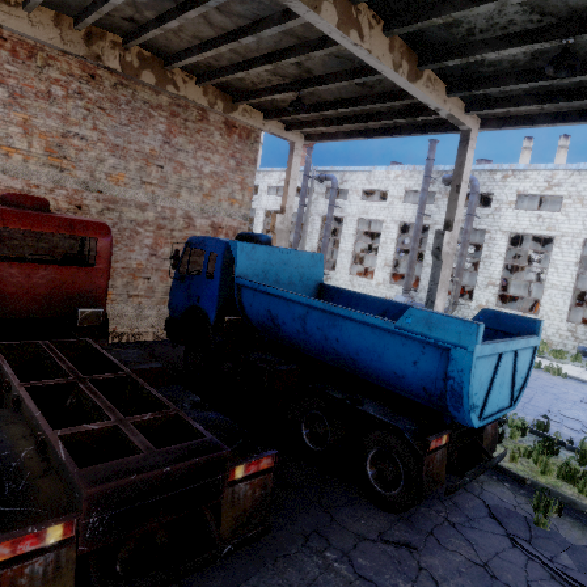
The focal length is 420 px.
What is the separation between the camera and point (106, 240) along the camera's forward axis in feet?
30.0

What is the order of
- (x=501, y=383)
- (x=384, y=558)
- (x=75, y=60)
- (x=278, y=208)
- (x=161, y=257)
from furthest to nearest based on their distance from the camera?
(x=278, y=208), (x=161, y=257), (x=75, y=60), (x=501, y=383), (x=384, y=558)

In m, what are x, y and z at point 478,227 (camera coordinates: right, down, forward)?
(13.19, -4.72, 28.34)

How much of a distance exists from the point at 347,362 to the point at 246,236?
16.1 feet

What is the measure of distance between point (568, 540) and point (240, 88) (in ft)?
44.6

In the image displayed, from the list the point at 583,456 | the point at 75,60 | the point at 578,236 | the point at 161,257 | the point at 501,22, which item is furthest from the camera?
the point at 578,236

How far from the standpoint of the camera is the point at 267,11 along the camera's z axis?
8.52 meters

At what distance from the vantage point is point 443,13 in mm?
6737

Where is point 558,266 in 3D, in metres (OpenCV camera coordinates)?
(16.55, -1.71, 24.41)

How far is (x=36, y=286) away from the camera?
850 cm

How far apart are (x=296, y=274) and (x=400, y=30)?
5.76 metres

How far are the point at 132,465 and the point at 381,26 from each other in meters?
8.14

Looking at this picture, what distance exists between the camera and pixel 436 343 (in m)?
5.83

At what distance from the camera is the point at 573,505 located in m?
7.19

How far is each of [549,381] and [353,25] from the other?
50.5 feet

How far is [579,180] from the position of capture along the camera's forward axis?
931 inches

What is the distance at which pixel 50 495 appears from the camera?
13.1 feet

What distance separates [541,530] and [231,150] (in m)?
13.7

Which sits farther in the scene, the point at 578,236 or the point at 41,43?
the point at 578,236

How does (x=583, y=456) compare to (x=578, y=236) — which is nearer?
(x=583, y=456)

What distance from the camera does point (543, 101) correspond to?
8653mm

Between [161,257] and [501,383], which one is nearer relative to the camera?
[501,383]

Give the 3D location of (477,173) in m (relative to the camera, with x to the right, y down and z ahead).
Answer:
(13.18, -8.58, 28.50)
